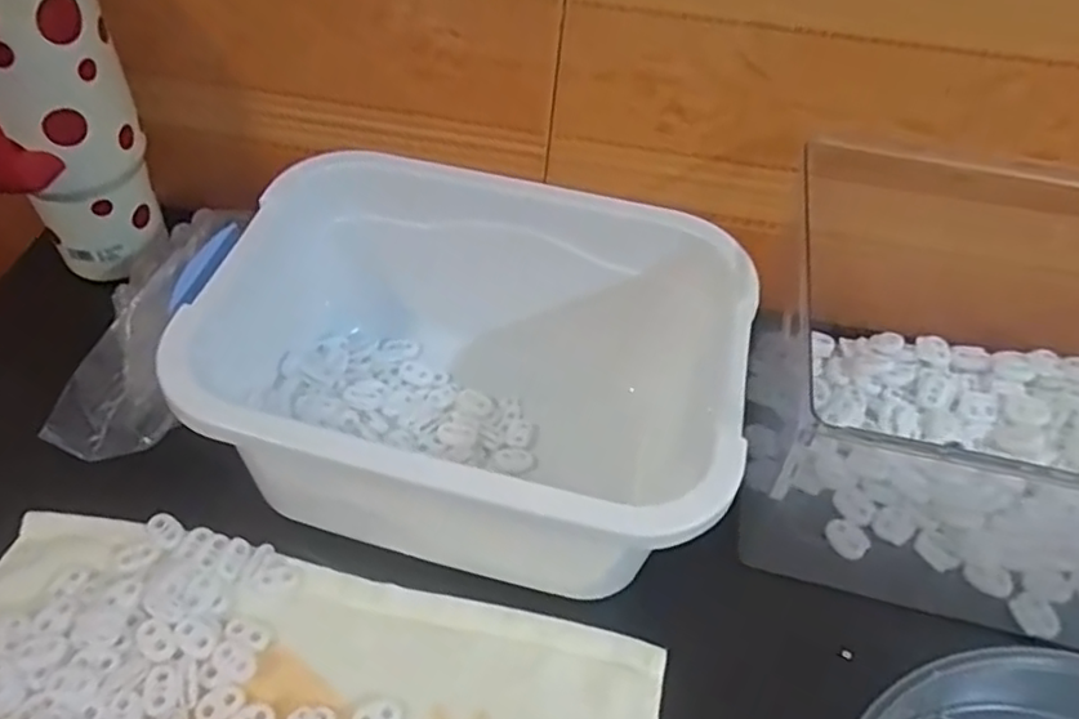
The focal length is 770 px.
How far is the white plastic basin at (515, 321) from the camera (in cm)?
40.2
